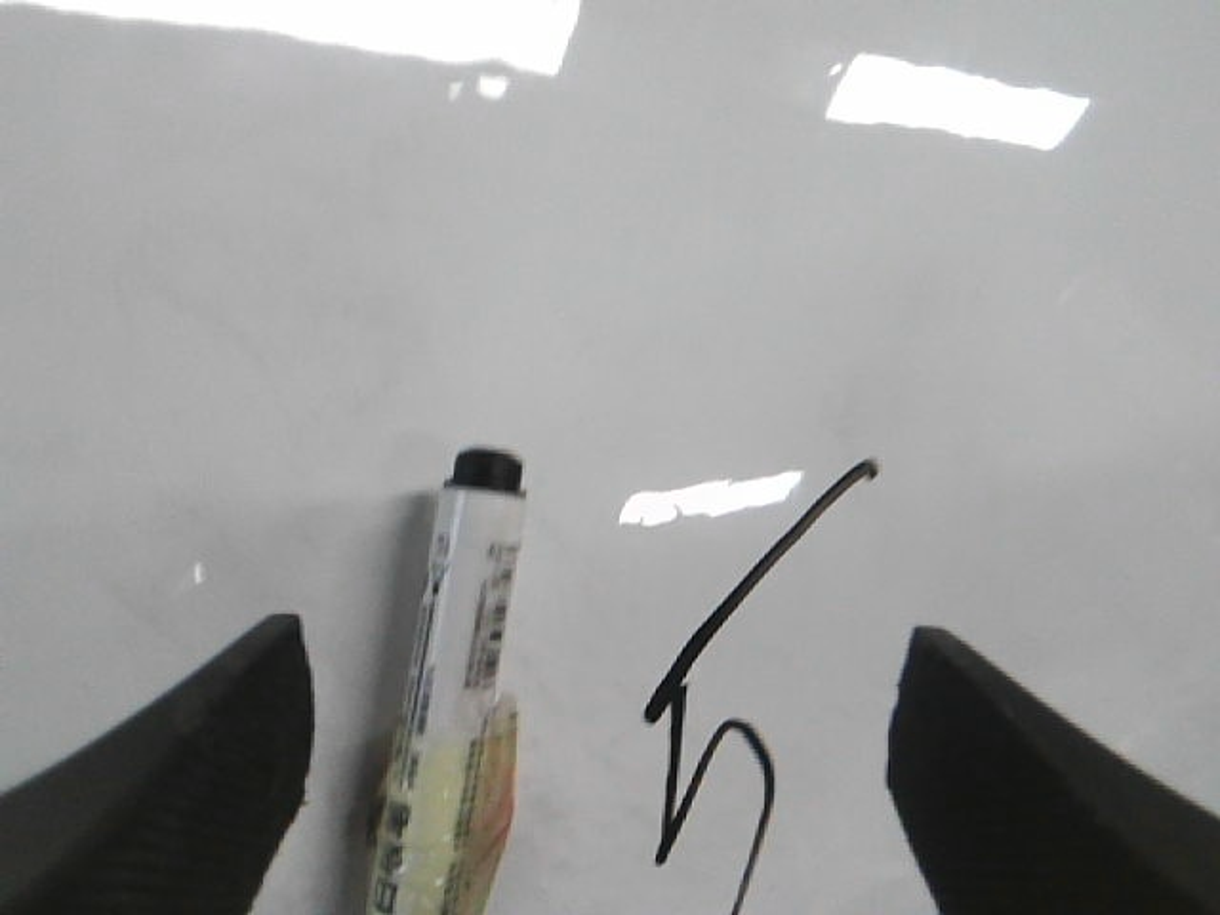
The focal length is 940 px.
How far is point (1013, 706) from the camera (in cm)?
9.2
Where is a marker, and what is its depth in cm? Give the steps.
Location: (447, 729)
Edge pixels: (409, 678), (495, 694)
Span in pixels = sqrt((495 - 409)^2 + (694 - 678)^2) = 87 px
Actual span: about 1.7 cm
Depth = focal length * actual span / span in pixels = 940 * 1.7 / 87 = 18.4 cm
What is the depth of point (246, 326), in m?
0.168
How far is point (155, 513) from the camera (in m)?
0.161
